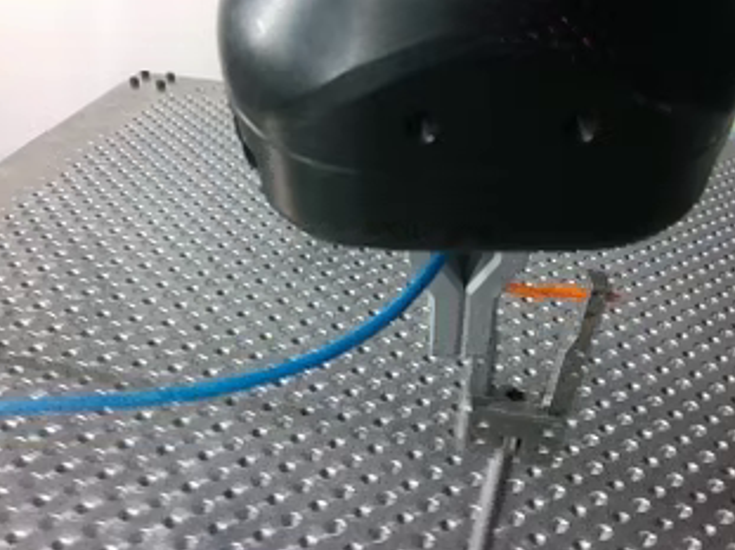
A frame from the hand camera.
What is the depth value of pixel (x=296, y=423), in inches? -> Somewhere near 14.7 in.
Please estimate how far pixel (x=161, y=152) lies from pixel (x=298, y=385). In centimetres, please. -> Straight line: 35.0 cm.
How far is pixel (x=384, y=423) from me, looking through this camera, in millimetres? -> About 379 mm.
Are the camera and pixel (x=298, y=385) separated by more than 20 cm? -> Yes.
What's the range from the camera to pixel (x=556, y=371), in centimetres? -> Approximately 20.9 cm.
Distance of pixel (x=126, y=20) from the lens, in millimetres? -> 872 mm, roughly.
